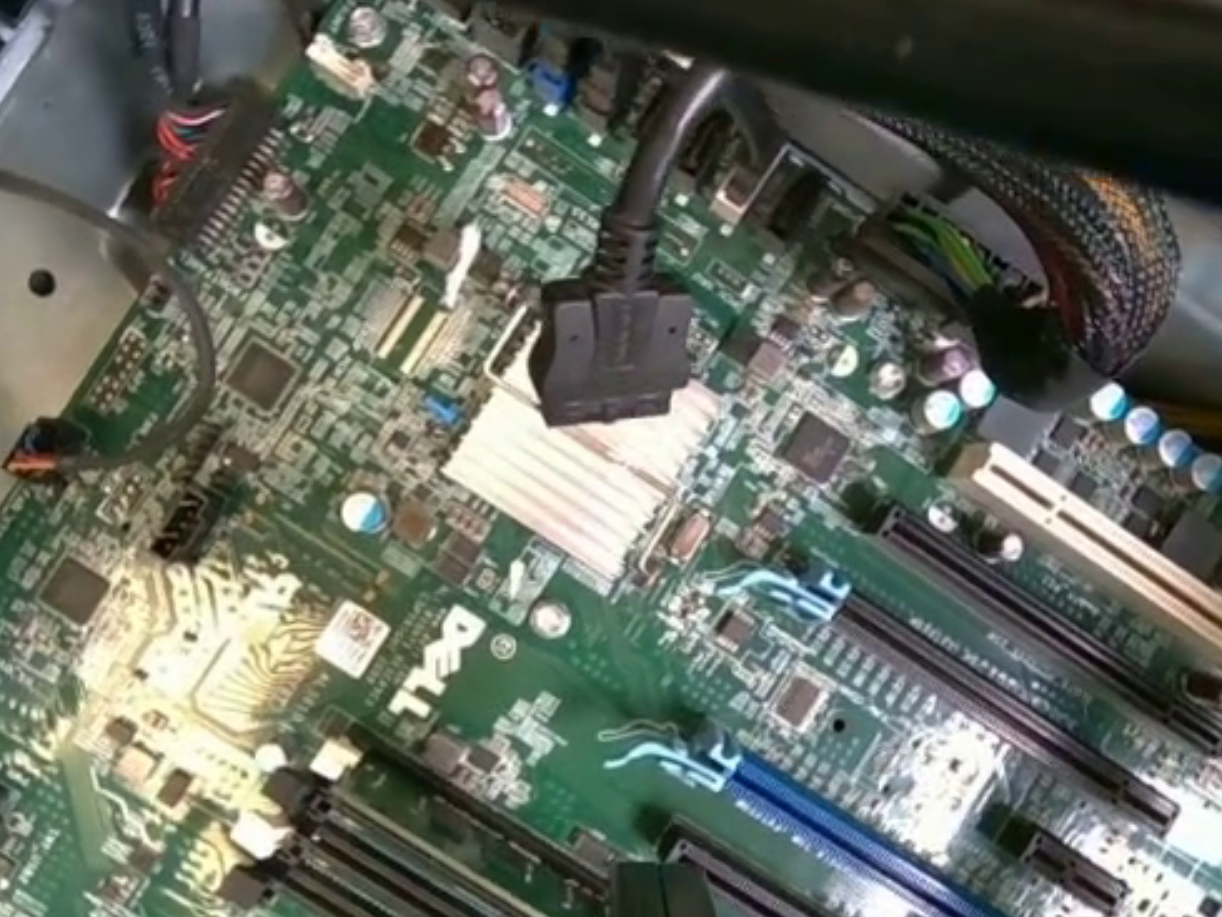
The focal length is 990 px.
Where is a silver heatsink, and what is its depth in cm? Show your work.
Position in the image: (587, 487)
Endpoints: (498, 380), (673, 496)
Size in the image = sqrt((673 - 498)^2 + (496 - 380)^2) = 210 px
True size ≈ 4.3 cm
Depth = focal length * true size / size in the image = 990 * 4.3 / 210 = 20.3 cm
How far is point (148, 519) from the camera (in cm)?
20.6
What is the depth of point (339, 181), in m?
0.21
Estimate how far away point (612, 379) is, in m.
0.15
